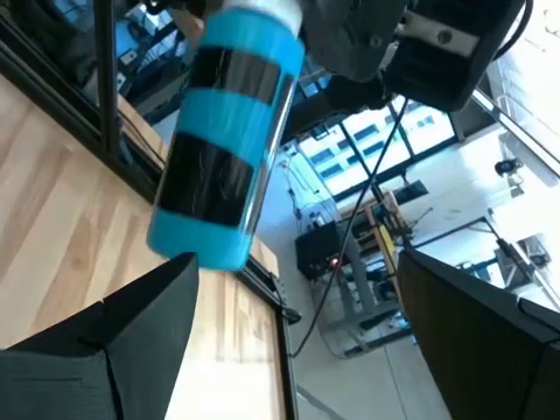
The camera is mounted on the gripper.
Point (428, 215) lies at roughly 423.3 cm from the camera.
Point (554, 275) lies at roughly 396.1 cm from the camera.
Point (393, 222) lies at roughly 407.1 cm from the camera.
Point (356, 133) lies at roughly 437.7 cm from the camera.
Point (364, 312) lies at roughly 339.0 cm from the camera.
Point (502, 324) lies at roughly 6.7 cm from the camera.
